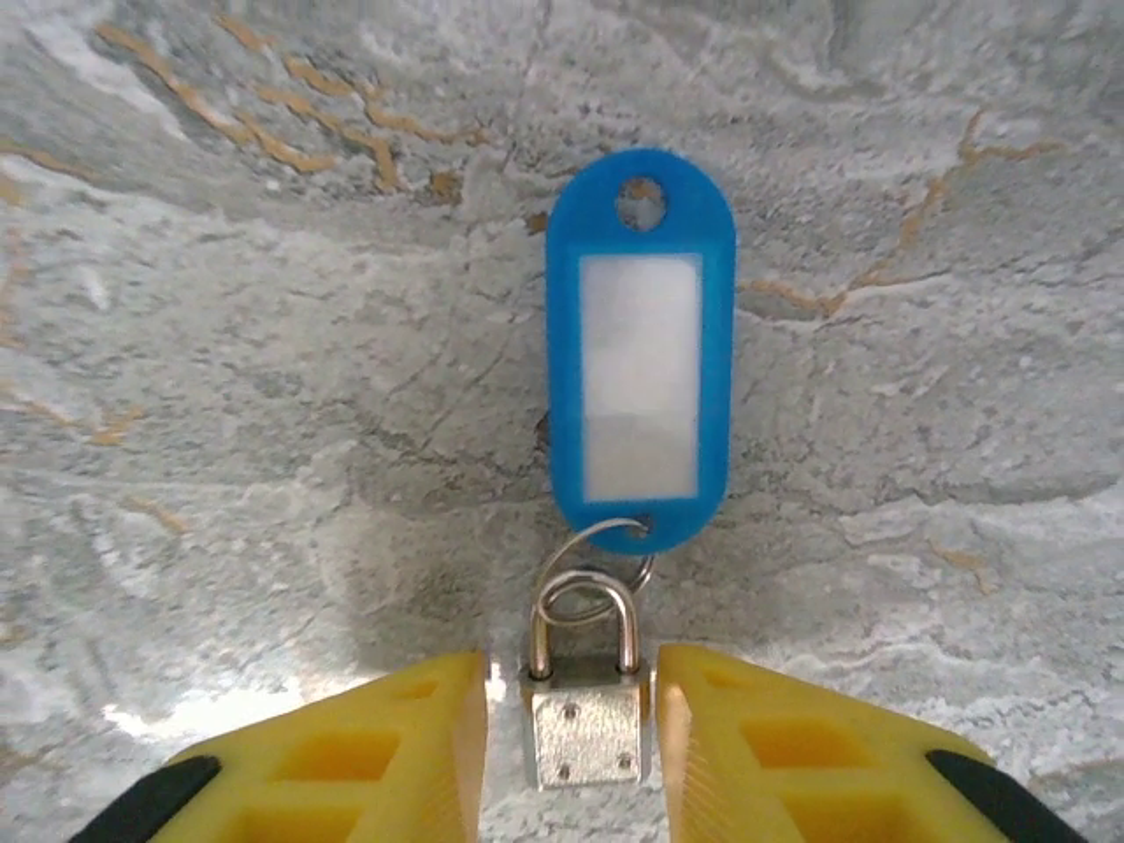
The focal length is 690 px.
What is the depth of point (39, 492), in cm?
8.7
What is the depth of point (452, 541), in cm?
9.2
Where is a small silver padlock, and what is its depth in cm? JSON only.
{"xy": [587, 703], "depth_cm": 9.5}
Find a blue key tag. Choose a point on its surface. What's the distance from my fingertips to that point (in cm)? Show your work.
Where the fingertips would meet: at (572, 682), depth ≈ 9.3 cm
Blue key tag: at (638, 299), depth ≈ 8.3 cm
Ahead = object depth - fingertip depth = 8.3 - 9.3 = -1.0 cm
Right of the fingertips ≈ 0.8 cm
Down from the fingertips ≈ -5.0 cm
Straight-line distance = sqrt(ahead^2 + right^2 + down^2) = sqrt((-1.0)^2 + 0.8^2 + (-5.0)^2) = 5.2 cm
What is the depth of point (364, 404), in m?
0.086
